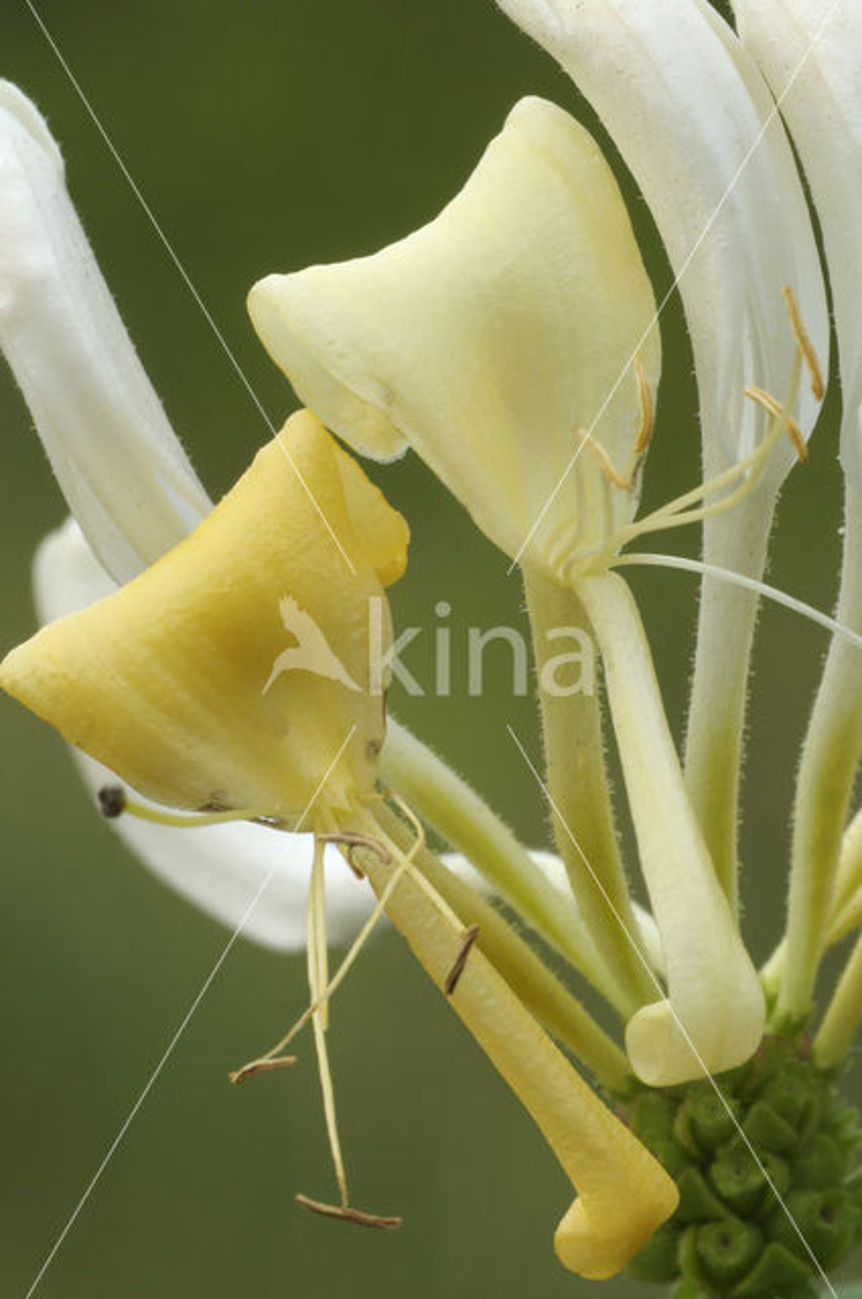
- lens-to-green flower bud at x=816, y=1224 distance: 4.7 in.
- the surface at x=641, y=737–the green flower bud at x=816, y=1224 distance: 0.8 in.
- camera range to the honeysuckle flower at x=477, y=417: 4.4 in.
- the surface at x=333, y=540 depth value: 4.2 in.
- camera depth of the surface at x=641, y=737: 4.4 in.
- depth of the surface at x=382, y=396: 4.3 in.
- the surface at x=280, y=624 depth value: 4.2 in.
